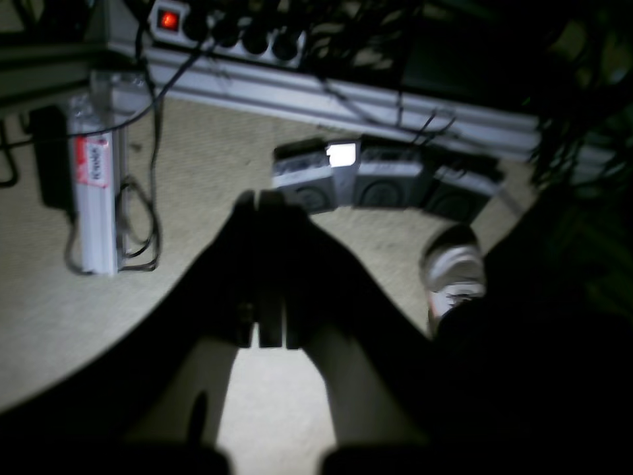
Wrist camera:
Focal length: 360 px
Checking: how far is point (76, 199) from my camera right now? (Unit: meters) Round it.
That's 0.56 meters.
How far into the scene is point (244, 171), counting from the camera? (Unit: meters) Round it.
0.63 meters, roughly.
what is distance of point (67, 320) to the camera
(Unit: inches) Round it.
I'd estimate 31 inches.
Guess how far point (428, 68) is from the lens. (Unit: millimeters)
Depth: 484 millimeters.
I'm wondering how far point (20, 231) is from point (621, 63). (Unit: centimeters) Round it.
I'd say 105 centimeters.
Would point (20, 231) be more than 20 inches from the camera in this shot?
yes
